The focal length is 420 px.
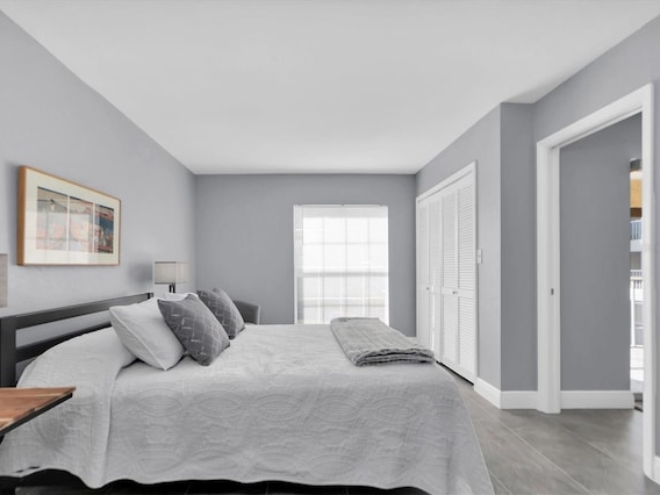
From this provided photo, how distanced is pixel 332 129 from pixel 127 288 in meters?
2.42

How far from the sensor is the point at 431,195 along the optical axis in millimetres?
5497

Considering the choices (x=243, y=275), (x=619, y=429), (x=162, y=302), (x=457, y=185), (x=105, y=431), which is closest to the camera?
(x=105, y=431)

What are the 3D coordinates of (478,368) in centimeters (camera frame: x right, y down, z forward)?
(140, 115, 405)

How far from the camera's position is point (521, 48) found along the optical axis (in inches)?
104

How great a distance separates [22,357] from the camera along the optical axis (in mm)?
2168

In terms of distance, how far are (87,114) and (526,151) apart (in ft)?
11.5

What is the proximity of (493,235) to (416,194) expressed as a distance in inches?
100

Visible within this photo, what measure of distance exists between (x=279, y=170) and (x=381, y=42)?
11.5ft

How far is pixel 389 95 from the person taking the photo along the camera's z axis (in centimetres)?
333

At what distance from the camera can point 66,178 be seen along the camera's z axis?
2.74 m

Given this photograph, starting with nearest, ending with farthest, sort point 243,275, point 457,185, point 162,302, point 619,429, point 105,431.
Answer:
point 105,431
point 162,302
point 619,429
point 457,185
point 243,275

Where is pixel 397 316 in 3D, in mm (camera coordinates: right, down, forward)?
(993, 1015, 6216)

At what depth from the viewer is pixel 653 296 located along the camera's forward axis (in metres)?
2.42

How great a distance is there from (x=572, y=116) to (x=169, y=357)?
3220 millimetres

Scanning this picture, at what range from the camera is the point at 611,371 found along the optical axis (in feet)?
11.9

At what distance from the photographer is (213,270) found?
6.02 meters

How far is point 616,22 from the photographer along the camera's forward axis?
244cm

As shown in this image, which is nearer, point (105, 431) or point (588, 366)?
point (105, 431)

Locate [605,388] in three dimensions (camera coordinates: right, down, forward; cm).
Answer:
(230, 118, 361)

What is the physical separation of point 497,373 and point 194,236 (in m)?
4.26

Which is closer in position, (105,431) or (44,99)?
(105,431)

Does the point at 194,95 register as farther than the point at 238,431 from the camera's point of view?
Yes
